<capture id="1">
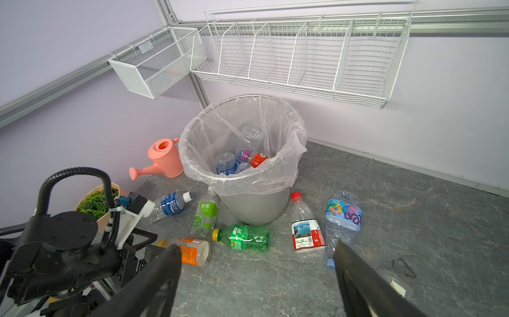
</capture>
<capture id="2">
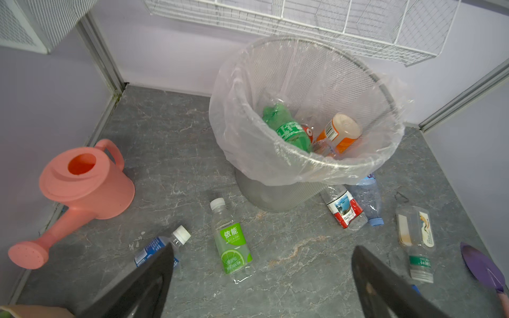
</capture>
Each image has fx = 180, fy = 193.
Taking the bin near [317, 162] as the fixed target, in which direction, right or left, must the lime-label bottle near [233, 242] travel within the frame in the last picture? Right
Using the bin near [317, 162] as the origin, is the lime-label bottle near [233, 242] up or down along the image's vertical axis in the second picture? Down
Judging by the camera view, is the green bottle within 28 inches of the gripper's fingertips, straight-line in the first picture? Yes
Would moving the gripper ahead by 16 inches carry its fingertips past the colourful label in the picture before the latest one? Yes
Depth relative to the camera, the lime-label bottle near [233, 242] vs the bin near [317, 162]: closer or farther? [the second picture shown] Farther
